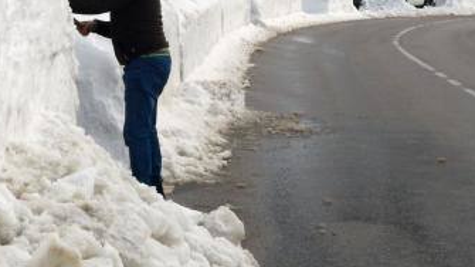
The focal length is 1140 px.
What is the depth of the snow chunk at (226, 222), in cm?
625.0
